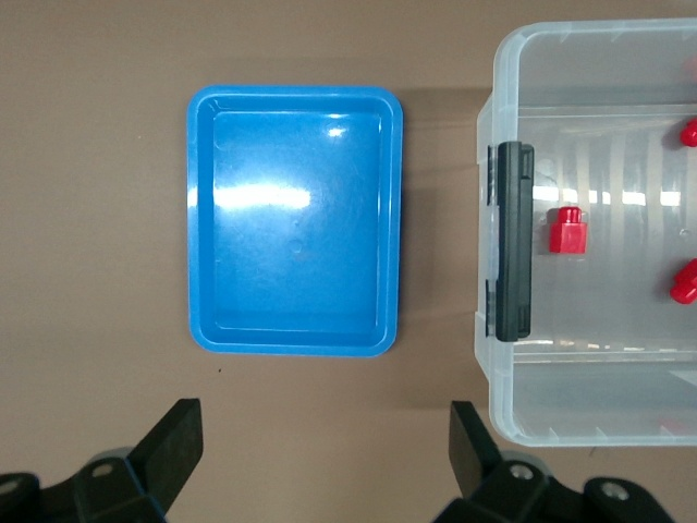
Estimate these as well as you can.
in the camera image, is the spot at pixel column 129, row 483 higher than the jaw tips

no

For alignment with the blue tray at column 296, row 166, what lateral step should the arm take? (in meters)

left by 0.061 m

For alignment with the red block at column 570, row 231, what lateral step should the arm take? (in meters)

right by 0.271 m

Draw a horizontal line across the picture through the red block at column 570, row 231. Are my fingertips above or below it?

below

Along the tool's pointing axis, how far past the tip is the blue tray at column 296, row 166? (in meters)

0.393 m

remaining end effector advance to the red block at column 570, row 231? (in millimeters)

346 mm

